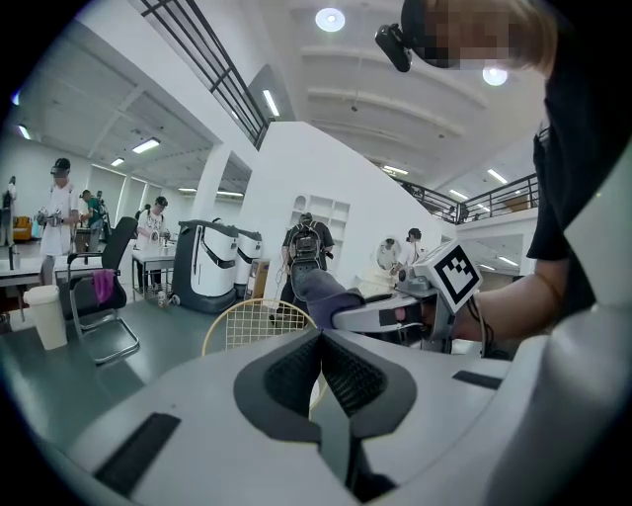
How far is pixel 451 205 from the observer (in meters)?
3.640

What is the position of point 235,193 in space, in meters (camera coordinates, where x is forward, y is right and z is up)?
(4.392, -2.741, 2.023)

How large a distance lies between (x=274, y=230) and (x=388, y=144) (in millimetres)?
5672

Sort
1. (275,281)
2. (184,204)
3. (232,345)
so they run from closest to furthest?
(232,345) < (275,281) < (184,204)

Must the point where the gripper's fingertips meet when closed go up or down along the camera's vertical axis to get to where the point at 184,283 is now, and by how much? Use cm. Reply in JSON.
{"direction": "down", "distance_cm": 28.7}

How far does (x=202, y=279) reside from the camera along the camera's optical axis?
4.660 feet

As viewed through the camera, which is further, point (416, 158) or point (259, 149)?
point (416, 158)

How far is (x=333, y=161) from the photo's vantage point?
8.144 ft

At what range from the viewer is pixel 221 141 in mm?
1752

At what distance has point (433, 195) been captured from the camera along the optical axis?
377.8cm

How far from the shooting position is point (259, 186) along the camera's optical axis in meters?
2.624

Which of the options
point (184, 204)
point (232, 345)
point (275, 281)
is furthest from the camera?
point (184, 204)

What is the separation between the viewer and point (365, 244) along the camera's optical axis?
2441 mm

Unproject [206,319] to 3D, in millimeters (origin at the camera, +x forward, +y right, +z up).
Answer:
(1371, -1249, -739)

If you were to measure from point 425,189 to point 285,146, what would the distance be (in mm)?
3983

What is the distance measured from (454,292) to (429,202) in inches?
197.50

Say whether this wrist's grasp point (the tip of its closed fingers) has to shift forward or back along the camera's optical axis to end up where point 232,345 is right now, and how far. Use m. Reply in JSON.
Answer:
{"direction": "forward", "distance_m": 1.070}

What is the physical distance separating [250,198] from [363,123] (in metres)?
4.891

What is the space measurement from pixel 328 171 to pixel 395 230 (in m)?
1.591

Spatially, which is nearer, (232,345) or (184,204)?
(232,345)

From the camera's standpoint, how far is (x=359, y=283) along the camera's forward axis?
84.43 inches

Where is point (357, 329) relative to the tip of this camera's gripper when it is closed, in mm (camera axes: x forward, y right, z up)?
(52, 39, -36)

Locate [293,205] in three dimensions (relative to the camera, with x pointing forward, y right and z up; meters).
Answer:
(2.472, -0.417, 0.841)

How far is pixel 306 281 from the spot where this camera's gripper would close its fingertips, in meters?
0.083

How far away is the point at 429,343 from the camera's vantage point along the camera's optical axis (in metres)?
0.151

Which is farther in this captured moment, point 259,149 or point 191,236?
point 259,149

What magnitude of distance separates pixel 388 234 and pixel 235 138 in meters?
3.106
